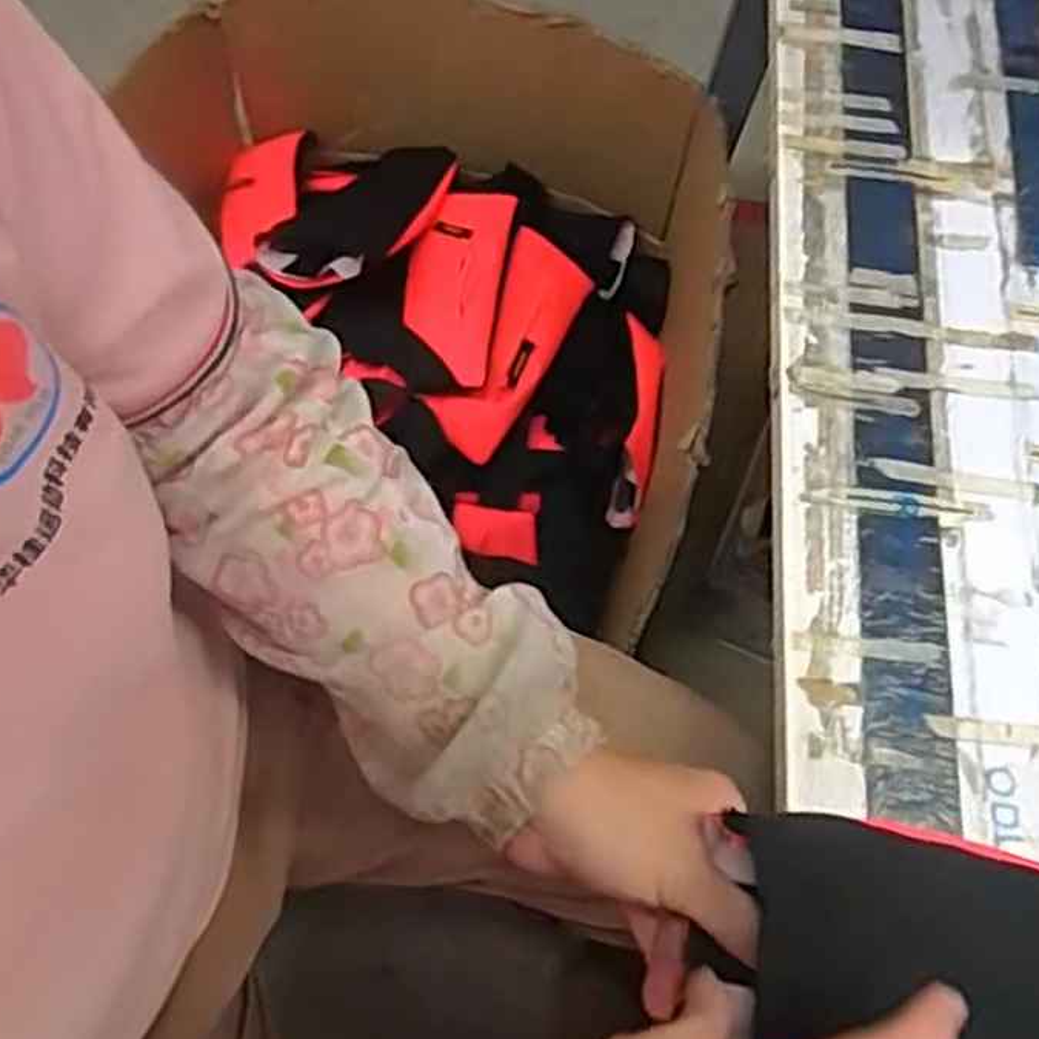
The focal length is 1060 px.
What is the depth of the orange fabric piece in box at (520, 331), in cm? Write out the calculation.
Edges: (561, 250), (452, 445)
Real span ≈ 20.3 cm
Span in the image = sqrt((561 - 452)^2 + (445 - 250)^2) = 223 px
Depth = focal length * real span / span in the image = 1060 * 20.3 / 223 = 96.5 cm
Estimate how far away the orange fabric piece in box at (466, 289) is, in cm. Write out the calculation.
Edges: (493, 192), (457, 386)
Real span ≈ 17.9 cm
Span in the image = sqrt((493 - 457)^2 + (386 - 192)^2) = 197 px
Depth = focal length * real span / span in the image = 1060 * 17.9 / 197 = 96.3 cm
